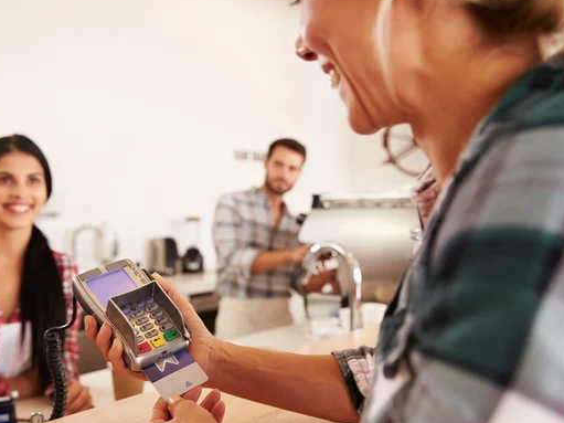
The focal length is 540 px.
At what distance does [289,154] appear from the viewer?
2924mm

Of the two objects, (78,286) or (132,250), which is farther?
(132,250)

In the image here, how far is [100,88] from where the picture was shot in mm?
3577

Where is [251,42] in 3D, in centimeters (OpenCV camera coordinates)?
(-27, -147, 469)

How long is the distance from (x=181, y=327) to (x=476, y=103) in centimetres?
52

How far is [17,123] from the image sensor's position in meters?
3.12

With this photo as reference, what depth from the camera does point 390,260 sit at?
1893 millimetres

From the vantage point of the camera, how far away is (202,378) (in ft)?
2.40

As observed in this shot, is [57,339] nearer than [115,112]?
Yes

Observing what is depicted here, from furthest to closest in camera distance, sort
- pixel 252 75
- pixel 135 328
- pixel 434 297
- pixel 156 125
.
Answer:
pixel 252 75 > pixel 156 125 > pixel 135 328 > pixel 434 297

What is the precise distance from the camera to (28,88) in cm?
318

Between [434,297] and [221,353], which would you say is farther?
[221,353]

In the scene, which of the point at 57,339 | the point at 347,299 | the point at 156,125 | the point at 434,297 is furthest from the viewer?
the point at 156,125

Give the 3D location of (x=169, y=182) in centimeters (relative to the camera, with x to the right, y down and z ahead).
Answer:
(-85, -22, 405)

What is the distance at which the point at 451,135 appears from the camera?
525mm

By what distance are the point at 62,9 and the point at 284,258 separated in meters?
2.15

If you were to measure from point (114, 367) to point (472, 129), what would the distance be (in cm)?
58

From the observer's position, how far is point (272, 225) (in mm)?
2988

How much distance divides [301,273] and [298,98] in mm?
2759

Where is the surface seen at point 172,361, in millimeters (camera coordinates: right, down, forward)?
(-153, 210, 748)

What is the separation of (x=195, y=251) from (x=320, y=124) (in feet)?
6.94

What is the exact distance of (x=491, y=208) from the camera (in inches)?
13.6

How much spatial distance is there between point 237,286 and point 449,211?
8.43ft
